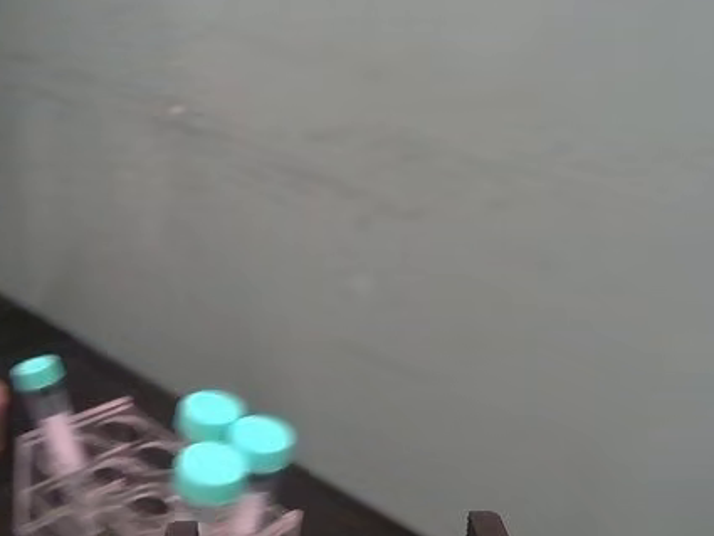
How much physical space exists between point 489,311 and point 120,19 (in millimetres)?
621

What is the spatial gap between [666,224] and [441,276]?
22.2cm

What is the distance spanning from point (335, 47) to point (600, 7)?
271mm

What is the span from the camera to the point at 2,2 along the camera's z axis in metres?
1.00

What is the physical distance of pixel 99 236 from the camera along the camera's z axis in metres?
0.99

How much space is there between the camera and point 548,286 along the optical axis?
66.3cm

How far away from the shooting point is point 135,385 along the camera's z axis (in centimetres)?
58.7

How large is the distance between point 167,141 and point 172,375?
1.137 ft

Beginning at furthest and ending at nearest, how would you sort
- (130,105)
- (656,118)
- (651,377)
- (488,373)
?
1. (130,105)
2. (488,373)
3. (651,377)
4. (656,118)

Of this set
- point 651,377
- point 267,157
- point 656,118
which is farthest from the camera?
point 267,157

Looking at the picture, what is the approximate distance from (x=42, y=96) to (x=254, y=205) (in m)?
0.43

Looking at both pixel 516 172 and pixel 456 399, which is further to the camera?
pixel 456 399

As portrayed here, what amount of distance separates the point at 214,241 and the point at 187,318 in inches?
5.28

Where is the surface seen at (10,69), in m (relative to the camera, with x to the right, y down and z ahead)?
(-0.544, -0.312, 1.017)

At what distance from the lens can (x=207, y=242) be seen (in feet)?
2.89

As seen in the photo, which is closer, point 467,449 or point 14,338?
point 14,338

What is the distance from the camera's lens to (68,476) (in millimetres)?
368

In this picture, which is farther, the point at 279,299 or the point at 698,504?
the point at 279,299

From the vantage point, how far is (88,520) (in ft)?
1.29

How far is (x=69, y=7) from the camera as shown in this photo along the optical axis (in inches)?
36.43

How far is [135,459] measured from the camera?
1.403 ft

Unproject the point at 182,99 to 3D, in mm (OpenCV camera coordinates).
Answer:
(-227, -217, 855)

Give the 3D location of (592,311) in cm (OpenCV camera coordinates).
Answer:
(22.3, 4.2, 64.6)
